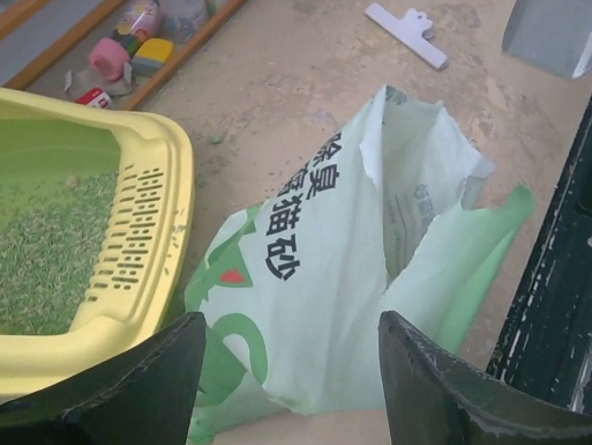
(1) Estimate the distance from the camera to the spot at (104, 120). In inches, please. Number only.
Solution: 17.3
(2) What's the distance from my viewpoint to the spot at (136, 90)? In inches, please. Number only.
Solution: 24.0
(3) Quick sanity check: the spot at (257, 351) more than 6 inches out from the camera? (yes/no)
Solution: Yes.
